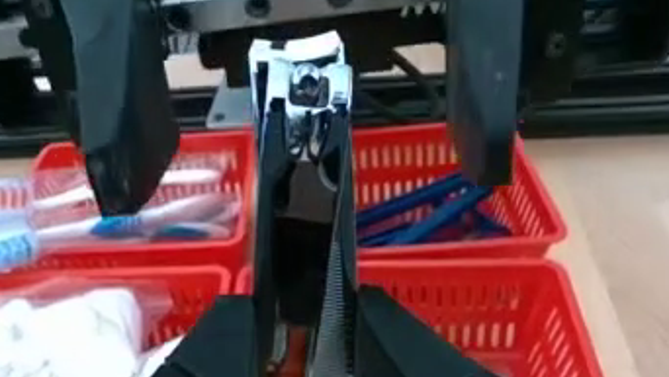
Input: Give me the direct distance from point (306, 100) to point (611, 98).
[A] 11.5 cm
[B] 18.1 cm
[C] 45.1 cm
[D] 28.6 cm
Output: [C] 45.1 cm
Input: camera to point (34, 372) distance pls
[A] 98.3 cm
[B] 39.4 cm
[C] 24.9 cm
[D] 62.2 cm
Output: [C] 24.9 cm
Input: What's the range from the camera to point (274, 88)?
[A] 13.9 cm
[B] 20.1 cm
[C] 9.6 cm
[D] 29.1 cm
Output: [C] 9.6 cm
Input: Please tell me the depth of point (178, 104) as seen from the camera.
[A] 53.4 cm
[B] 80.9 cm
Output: [A] 53.4 cm
